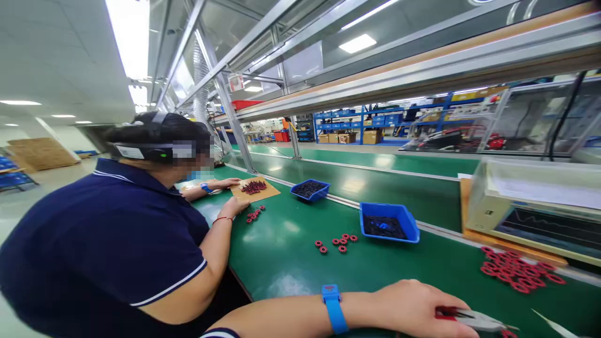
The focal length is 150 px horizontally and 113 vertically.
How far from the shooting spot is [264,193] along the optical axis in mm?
696

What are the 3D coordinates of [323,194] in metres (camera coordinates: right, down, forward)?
(0.085, 0.122, 0.620)

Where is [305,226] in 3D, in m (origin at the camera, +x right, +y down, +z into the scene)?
(0.006, 0.215, 0.443)

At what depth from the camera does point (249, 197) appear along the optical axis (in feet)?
2.198

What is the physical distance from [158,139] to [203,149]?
0.114 meters

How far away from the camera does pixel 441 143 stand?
1.674m

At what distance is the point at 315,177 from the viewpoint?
1.434 metres

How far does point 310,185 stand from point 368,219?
0.272 meters

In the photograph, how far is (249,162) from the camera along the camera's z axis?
982 mm

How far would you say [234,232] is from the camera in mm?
464

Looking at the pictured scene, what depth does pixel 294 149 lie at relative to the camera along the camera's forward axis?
1.261 m

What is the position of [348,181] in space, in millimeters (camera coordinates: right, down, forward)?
(461, 131, 1504)

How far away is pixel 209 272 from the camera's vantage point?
0.287 m

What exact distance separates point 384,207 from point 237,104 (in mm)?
940

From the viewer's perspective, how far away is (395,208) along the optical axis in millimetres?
418
